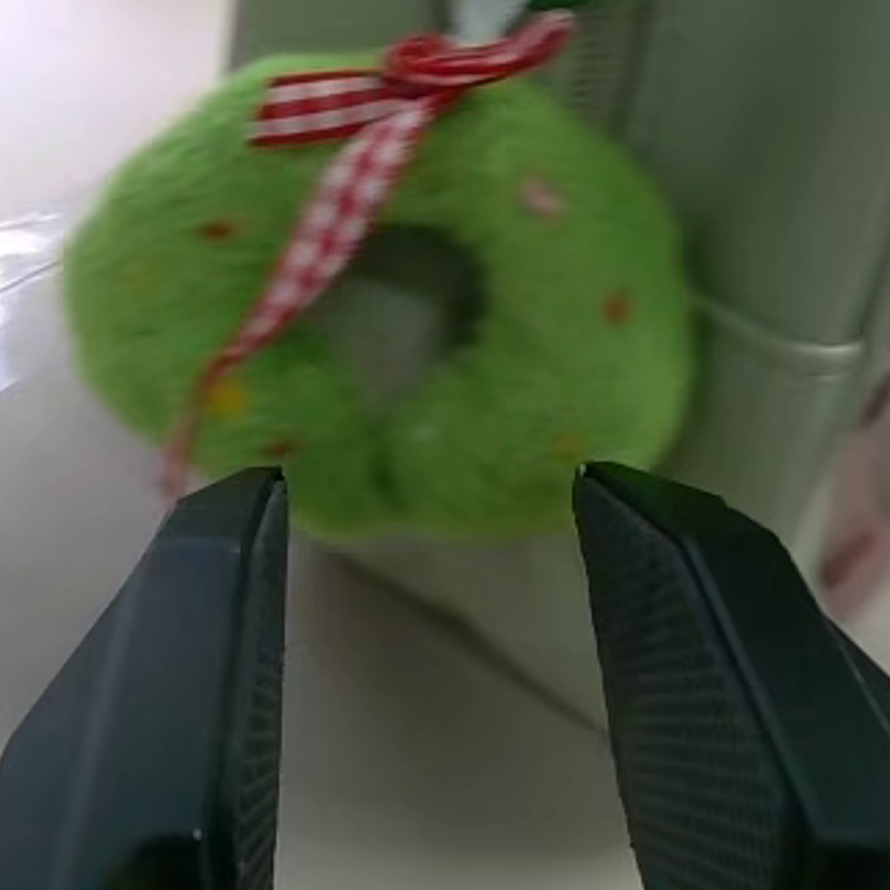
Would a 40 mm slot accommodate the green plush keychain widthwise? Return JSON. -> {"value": false}
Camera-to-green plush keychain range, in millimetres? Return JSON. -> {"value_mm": 128}
